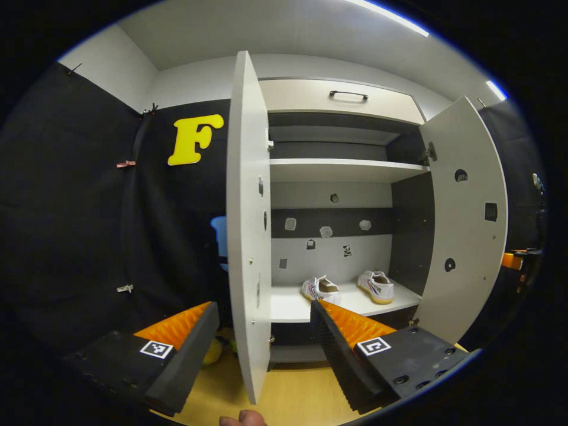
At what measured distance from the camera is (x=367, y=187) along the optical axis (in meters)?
0.700

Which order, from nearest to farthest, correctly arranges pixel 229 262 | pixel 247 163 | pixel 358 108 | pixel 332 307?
pixel 332 307 < pixel 229 262 < pixel 247 163 < pixel 358 108

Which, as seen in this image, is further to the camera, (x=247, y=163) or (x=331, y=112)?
(x=331, y=112)

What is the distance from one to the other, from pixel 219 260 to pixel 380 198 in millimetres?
756

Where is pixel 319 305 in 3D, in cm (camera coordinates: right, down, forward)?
(3.1, 8.3, 13.4)

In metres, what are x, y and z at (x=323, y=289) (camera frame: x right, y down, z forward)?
(0.124, 0.257, 0.516)

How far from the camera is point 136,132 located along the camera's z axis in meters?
0.735

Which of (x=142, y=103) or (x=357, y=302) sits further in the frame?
(x=142, y=103)

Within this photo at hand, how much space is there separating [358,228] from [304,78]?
62.7 centimetres

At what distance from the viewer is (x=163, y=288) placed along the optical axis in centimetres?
74.9

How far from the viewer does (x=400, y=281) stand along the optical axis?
57.9 centimetres

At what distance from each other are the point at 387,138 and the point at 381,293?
0.598 m

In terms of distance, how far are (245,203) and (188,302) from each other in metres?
0.900

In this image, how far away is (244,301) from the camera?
6.56 inches

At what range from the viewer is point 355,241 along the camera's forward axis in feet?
2.293

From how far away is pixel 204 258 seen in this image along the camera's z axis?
79.3cm

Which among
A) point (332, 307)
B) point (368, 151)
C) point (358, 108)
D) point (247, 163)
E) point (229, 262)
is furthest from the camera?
point (368, 151)

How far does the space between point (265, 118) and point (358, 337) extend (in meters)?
0.421

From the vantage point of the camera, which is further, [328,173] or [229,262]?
[328,173]

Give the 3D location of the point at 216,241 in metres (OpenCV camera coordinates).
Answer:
(-0.299, 0.144, 0.801)

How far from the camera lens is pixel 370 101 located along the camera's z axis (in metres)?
0.419

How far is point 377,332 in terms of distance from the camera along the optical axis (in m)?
0.080

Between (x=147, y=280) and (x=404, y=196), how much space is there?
1230 millimetres
